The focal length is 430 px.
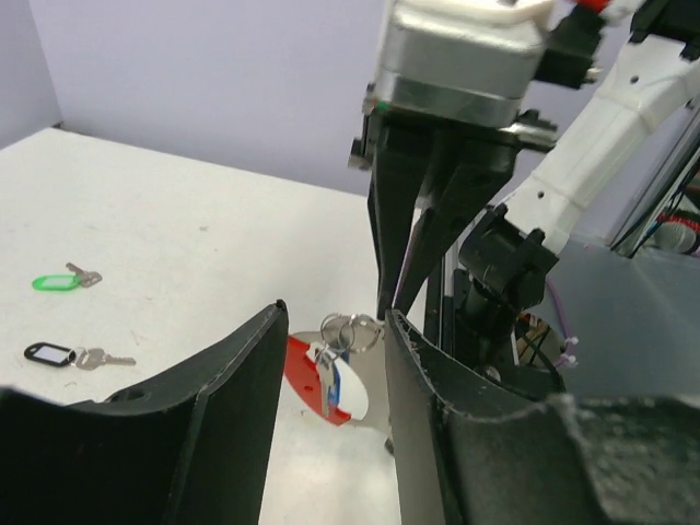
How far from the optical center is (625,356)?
52.1cm

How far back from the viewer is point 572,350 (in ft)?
1.691

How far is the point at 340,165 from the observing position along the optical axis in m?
0.758

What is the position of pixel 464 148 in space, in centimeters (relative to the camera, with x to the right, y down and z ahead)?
(4.6, -4.7, 17.0)

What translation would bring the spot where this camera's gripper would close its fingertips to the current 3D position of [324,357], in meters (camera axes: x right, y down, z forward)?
(-0.009, 0.037, 0.112)

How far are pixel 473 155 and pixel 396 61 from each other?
0.065m

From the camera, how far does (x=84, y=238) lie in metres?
0.548

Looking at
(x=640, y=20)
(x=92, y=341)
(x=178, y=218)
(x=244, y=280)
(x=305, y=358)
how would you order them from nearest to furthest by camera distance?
(x=305, y=358) → (x=640, y=20) → (x=92, y=341) → (x=244, y=280) → (x=178, y=218)

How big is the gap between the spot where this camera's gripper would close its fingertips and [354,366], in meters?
0.114

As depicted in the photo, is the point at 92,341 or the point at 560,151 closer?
the point at 560,151

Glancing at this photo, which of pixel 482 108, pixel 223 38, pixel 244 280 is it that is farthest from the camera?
pixel 223 38

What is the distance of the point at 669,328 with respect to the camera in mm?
573

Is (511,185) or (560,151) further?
(511,185)

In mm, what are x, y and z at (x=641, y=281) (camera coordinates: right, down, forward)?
(448, 22, 649)

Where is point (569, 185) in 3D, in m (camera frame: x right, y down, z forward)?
(0.202, -0.075, 0.389)

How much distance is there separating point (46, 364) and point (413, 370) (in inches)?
17.26

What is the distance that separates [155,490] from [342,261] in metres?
0.527

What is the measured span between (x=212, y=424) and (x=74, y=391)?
392 millimetres

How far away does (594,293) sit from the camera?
61.0 centimetres

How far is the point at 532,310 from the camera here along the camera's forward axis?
0.571 m

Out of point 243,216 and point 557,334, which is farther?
point 243,216

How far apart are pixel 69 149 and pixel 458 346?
2.287 feet

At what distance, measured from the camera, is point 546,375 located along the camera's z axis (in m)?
0.478

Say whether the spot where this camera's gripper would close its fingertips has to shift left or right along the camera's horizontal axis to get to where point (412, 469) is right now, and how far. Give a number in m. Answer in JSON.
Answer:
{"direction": "right", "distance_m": 0.018}

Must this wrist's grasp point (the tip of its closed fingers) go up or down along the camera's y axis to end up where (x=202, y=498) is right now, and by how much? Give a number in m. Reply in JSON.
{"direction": "down", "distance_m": 0.022}

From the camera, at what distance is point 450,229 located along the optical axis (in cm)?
20.3

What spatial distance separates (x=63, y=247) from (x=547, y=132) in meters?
0.563
